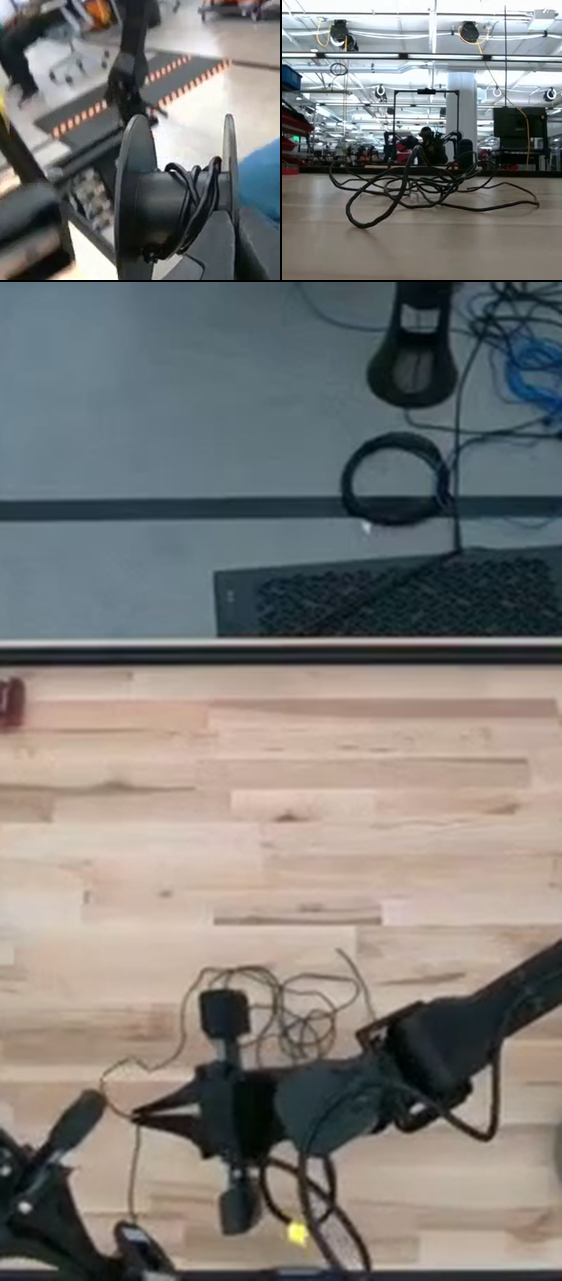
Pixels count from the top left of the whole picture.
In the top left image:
**From where this photo was taken, how far away is the spot at pixel <196, 6>? No need to be exact.**
Around 4.8 m

**Does the black plastic spool seen at <167, 206> appear deeper in the image than the spot at pixel <255, 77>? Answer yes or no.**
No

**What depth would a depth sensor at the camera report for the spot at pixel <59, 73>? No need to be exact.**
Around 3.7 m

**Need to know if the spot at pixel <185, 211> is further from the camera than the spot at pixel <42, 35>. Answer yes or no.**
No

**Distance from camera to the spot at pixel <158, 201>: does it exceed 0.07 m? Answer yes or no.**
Yes

